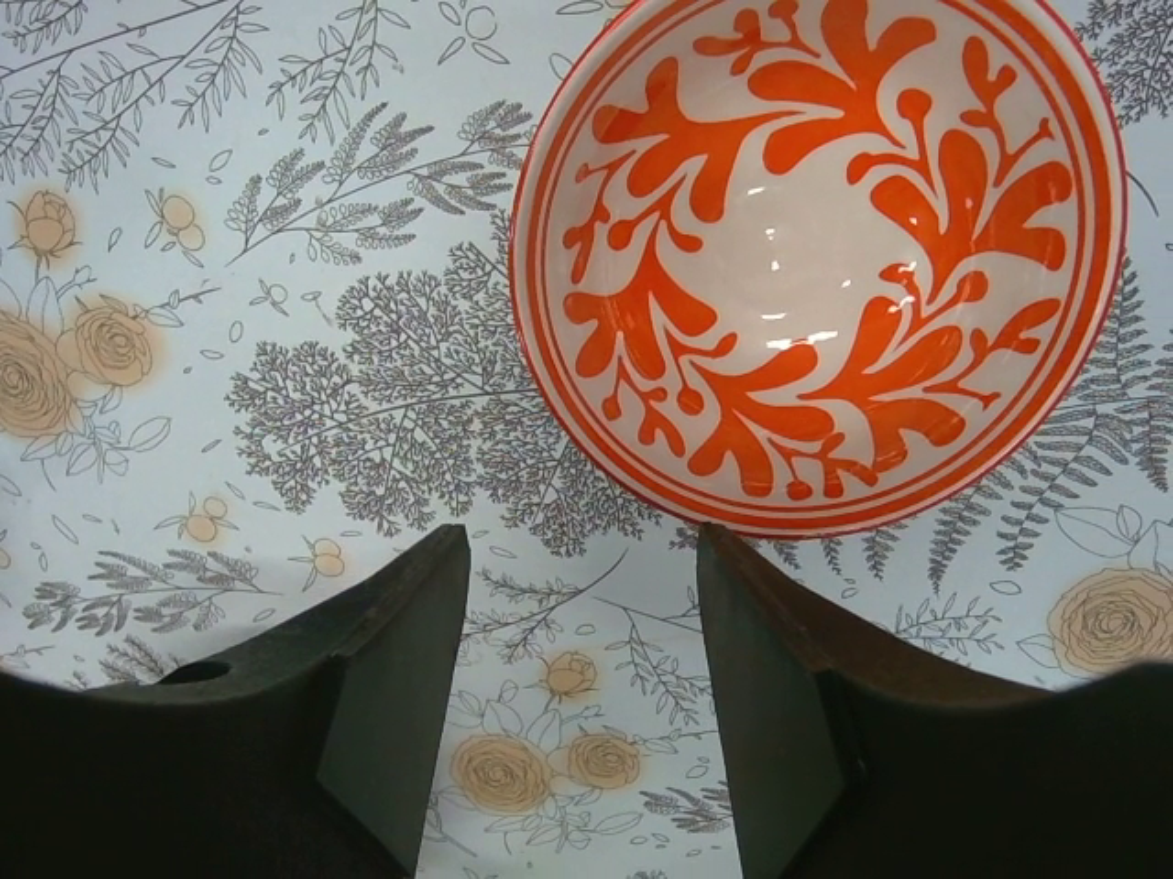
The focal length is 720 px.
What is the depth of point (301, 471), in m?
0.238
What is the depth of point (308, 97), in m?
0.195
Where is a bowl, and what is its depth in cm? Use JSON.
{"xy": [820, 227], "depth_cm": 17.4}
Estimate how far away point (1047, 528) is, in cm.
21.0
